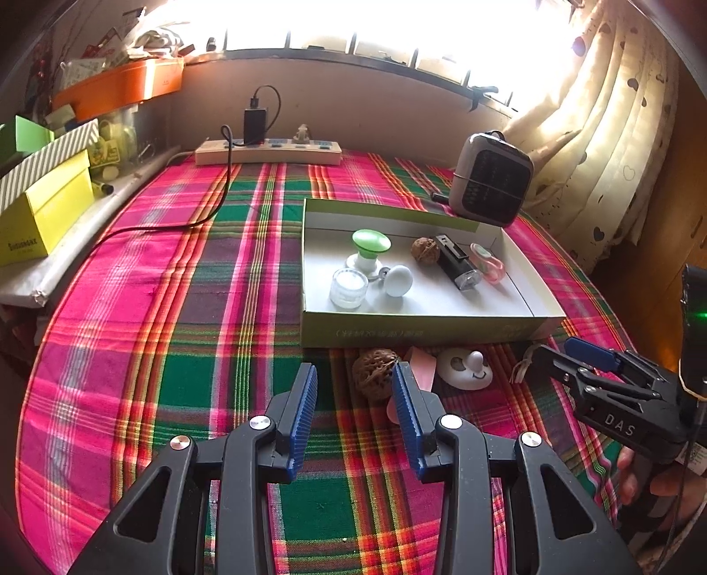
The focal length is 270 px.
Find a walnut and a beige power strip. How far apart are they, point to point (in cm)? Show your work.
Walnut: pixel (423, 250), depth ≈ 24.7 cm
Beige power strip: pixel (276, 150), depth ≈ 38.6 cm
Gap across the image ≈ 27.6 cm
Depth gap = 38.6 − 24.7 = 13.9 cm
Total distance = √(gap across the image² + depth gap²) = √(27.6² + 13.9²) = 30.9 cm
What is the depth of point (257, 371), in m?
0.159
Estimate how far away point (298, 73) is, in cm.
41.4
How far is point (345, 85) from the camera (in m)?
0.446
